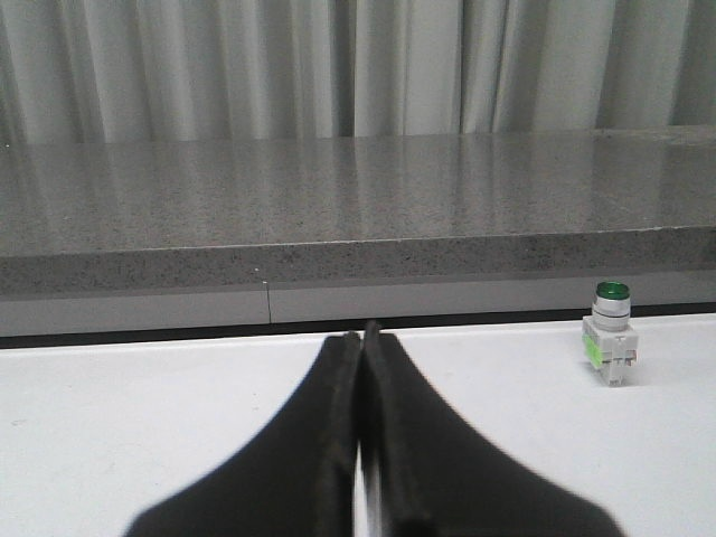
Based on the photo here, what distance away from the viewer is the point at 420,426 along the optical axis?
7.7 centimetres

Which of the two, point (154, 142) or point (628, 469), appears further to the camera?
point (154, 142)

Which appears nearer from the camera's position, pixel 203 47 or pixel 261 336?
pixel 261 336

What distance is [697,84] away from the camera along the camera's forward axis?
1.174m

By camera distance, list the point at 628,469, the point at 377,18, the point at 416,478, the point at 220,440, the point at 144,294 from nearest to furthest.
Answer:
the point at 416,478 < the point at 628,469 < the point at 220,440 < the point at 144,294 < the point at 377,18

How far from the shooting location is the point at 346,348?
0.112 meters

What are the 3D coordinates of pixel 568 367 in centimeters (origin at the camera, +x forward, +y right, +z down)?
(47.7, 18.1, 10.7)

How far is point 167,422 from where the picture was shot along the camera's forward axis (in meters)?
0.422

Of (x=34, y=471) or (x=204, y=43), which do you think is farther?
(x=204, y=43)

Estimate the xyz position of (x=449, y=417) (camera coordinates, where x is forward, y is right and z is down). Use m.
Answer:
(0.080, 0.013, 0.025)

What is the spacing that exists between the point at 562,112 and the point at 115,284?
39.04 inches

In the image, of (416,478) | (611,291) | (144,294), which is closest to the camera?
(416,478)

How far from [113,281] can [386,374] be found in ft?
1.570

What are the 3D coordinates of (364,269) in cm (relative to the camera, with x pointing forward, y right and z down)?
(52.0, 0.5, 2.4)

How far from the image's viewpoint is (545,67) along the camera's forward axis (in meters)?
1.152

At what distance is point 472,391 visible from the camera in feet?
1.471

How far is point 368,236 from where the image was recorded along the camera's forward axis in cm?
52.2

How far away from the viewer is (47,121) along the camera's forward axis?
3.605ft

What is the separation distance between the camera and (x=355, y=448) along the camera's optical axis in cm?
8.8

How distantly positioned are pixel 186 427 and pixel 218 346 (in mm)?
119

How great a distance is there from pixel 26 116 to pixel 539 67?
1.035 m

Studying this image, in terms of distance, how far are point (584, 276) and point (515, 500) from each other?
51.9 centimetres

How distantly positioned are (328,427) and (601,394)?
421 millimetres
